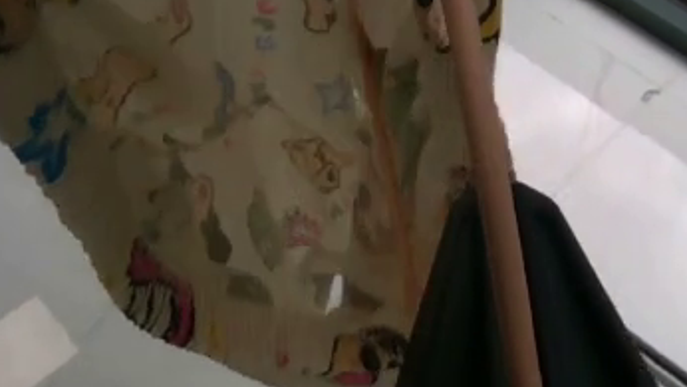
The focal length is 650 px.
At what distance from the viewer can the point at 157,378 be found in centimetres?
107.3

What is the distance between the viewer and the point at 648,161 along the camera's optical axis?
1.150m

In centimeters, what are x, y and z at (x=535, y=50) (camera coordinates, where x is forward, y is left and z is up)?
(131.1, -40.2, 30.1)

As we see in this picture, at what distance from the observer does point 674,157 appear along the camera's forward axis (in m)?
1.145

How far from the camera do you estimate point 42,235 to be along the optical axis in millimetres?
1237

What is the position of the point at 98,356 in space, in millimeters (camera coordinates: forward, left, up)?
(1106, 394, -266)

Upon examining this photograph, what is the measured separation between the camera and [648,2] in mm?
1270

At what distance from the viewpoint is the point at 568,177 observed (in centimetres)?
115.7

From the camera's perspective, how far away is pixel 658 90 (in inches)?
48.20

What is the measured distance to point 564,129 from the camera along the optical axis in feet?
3.959

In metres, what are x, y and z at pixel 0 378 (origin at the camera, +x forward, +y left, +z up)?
(1.096, 0.538, -0.295)

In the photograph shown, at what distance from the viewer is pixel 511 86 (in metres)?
1.273
